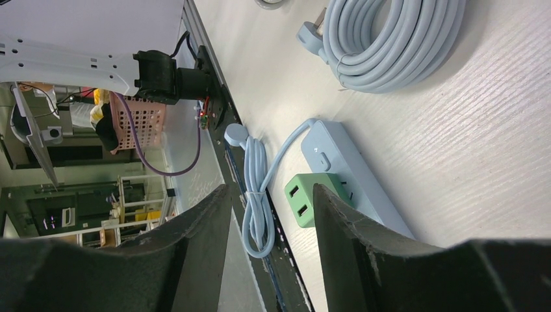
In this image, is the pale blue power strip at (329, 151) less than 0.2 m from the tips of the fingers?
A) No
B) Yes
=> B
Find: distance between gripper tips and the plug at (299, 188).
A) 0.078 m
B) 0.044 m
=> A
